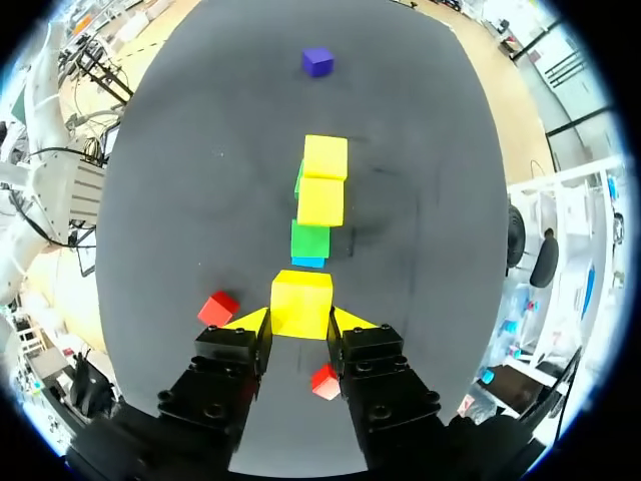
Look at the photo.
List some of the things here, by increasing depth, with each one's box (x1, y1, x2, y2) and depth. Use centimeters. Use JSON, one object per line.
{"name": "green cube", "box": [290, 219, 330, 259], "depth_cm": 16.6}
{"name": "red cube", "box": [198, 292, 239, 327], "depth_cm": 18.9}
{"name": "red cube", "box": [311, 364, 341, 400], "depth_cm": 19.2}
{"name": "blue cube", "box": [291, 257, 325, 269], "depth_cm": 19.5}
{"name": "purple cube", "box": [302, 47, 334, 77], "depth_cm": 20.3}

